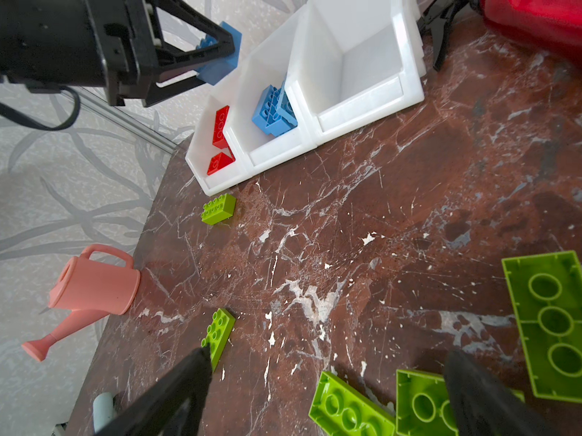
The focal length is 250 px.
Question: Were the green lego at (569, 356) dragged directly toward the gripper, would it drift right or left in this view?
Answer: left

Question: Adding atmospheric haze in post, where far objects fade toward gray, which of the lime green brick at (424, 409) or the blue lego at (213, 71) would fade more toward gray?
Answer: the blue lego

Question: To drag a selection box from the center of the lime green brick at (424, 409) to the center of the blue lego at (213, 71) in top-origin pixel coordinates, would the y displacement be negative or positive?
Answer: negative

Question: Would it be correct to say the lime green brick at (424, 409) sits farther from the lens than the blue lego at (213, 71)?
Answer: no

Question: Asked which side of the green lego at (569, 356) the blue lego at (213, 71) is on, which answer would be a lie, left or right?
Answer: right

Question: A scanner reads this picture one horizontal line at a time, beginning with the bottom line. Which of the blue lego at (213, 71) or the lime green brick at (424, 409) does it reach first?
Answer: the lime green brick

